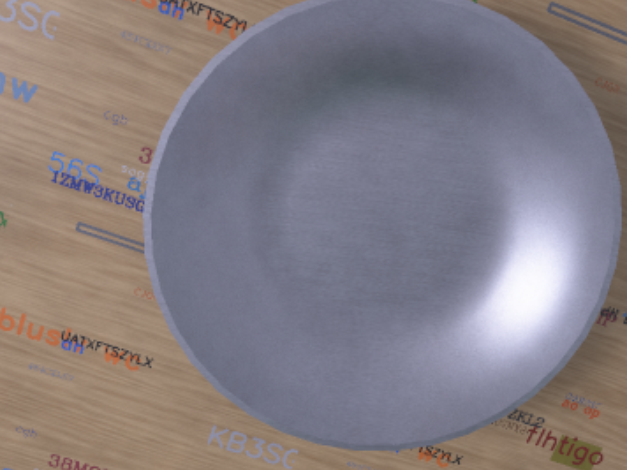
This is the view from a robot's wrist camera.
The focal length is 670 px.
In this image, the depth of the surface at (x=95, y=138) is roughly 29 centimetres.
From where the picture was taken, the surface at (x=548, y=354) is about 28 centimetres away.
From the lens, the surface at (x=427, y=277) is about 30 centimetres away.
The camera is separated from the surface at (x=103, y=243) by 30 centimetres.
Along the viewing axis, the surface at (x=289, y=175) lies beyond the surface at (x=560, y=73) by 4 centimetres.
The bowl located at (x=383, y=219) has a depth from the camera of 29 centimetres.
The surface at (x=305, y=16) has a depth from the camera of 24 centimetres.
